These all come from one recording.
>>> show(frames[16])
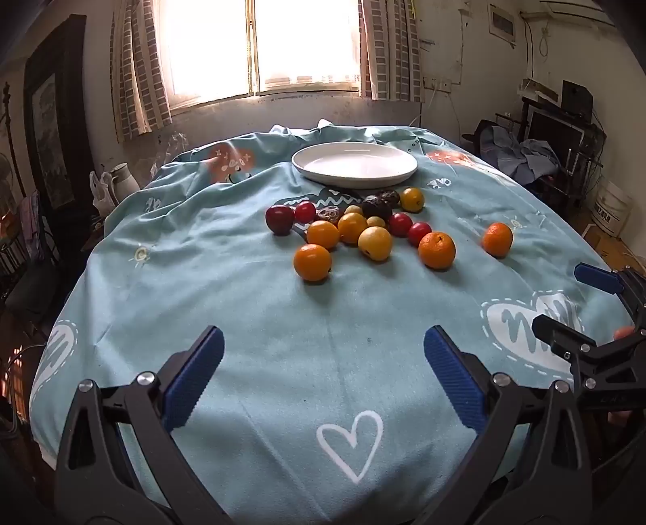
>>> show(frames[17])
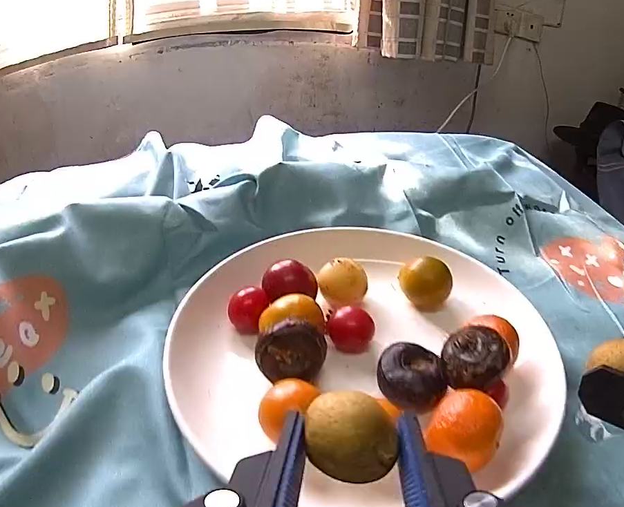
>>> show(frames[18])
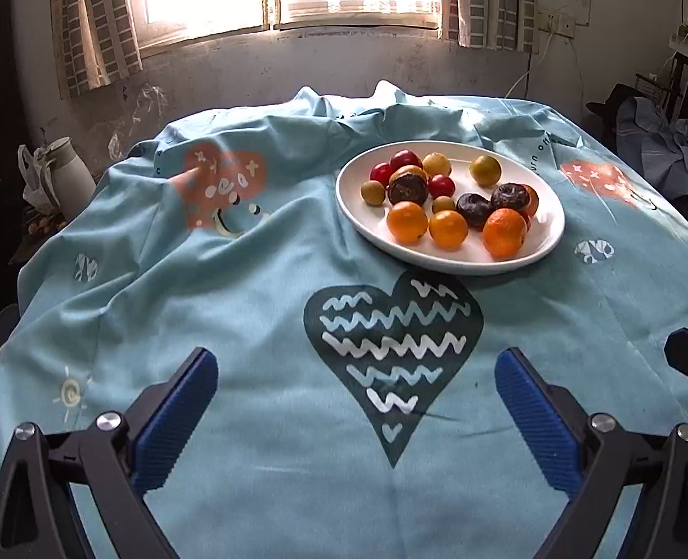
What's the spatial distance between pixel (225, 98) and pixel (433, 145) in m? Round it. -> Approx. 0.89m
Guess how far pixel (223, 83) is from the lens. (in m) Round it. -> Approx. 0.97m
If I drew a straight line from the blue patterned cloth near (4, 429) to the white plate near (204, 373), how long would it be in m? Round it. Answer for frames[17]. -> Approx. 0.15m
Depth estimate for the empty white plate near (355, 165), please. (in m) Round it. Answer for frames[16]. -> Approx. 0.50m
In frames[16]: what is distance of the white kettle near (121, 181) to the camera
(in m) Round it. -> Approx. 0.75m
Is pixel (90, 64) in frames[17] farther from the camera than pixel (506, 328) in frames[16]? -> Yes
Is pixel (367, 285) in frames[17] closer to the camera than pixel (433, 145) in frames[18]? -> Yes
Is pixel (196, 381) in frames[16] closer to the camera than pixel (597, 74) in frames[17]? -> Yes
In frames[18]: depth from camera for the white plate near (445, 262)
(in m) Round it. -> Approx. 0.27m
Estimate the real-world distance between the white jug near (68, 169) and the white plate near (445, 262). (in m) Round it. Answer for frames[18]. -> Approx. 0.97m
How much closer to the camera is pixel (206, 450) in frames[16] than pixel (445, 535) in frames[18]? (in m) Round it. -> 0.04m
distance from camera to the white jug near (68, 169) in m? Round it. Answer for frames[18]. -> Approx. 0.68m
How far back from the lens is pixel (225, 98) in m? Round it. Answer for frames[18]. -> Approx. 1.01m
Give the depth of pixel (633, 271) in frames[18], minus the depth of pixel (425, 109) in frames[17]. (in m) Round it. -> -0.83m
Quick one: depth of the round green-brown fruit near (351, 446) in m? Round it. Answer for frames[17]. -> Approx. 0.11m
